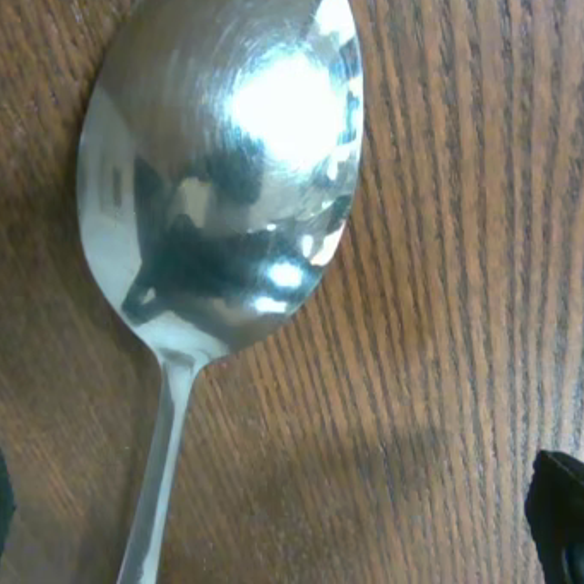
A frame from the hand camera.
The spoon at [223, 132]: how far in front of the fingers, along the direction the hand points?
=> 1.3 cm.
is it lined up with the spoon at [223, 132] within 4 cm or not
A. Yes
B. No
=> B.
